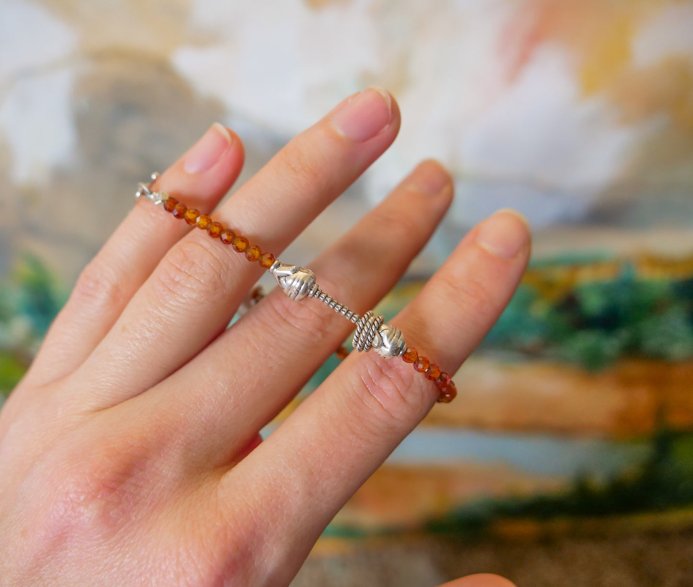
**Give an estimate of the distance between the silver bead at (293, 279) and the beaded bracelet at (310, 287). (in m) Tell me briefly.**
Roughly 0.003 m in a straight line.

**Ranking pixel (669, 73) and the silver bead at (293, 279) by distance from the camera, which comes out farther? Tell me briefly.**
That would be pixel (669, 73).

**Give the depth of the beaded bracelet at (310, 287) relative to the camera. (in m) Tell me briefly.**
Around 0.108 m.

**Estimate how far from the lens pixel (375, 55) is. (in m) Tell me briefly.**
Close to 0.160 m.

